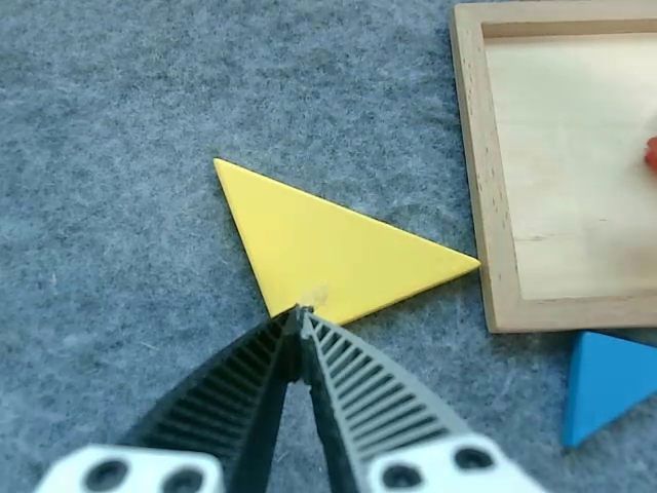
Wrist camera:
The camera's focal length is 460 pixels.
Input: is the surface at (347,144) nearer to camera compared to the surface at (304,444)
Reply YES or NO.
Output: NO
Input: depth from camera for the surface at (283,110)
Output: 17.0 cm
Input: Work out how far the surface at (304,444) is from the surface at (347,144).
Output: 10.0 cm
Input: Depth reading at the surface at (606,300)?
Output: 14.2 cm
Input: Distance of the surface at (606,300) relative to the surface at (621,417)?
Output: 3.5 cm
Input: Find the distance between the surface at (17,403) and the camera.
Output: 14.4 cm
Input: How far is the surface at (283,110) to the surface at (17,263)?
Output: 10.5 cm
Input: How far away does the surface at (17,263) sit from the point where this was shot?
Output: 15.6 cm
